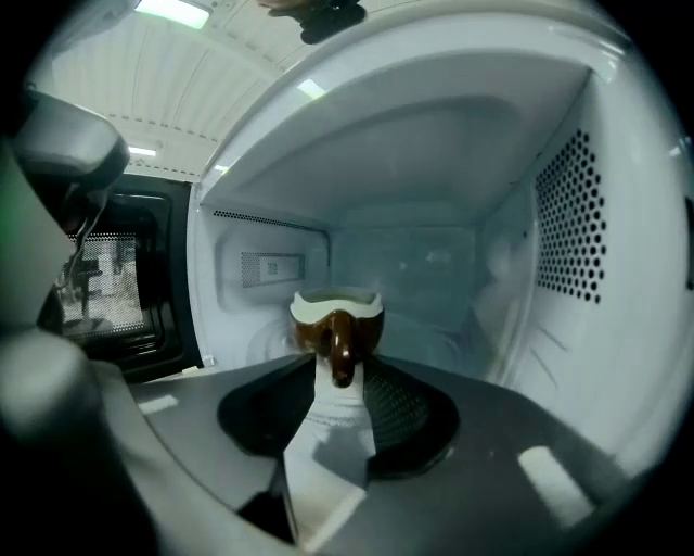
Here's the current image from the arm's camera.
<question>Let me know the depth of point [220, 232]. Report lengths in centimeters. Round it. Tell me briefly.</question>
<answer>Measured from the camera, point [220, 232] is 17 centimeters away.</answer>
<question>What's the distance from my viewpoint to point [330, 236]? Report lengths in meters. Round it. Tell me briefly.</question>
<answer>Seen from the camera, point [330, 236] lies at a depth of 0.35 meters.</answer>
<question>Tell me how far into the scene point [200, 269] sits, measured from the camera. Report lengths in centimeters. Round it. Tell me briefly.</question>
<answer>Point [200, 269] appears at a camera distance of 16 centimeters.</answer>
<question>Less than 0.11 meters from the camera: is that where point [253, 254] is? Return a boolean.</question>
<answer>false</answer>
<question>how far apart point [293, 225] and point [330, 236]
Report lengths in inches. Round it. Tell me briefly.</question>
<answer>The 3D distance between point [293, 225] and point [330, 236] comes to 4 inches.</answer>
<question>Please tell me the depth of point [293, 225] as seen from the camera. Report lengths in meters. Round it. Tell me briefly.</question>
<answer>Point [293, 225] lies at roughly 0.28 meters from the camera.</answer>
